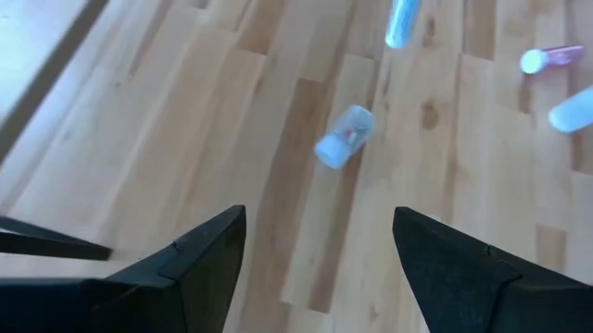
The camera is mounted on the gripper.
In the wrist view, how should the gripper be shifted to sit in line with the small white-capped bottle near column 571, row 115? 27.8 centimeters right, then 0.2 centimeters up
What about the white cap near column 332, row 152, within 30 centimeters of the jaw tips? (yes/no) Yes
remaining end effector advance to the small white-capped bottle near column 571, row 115? 22.0 centimeters
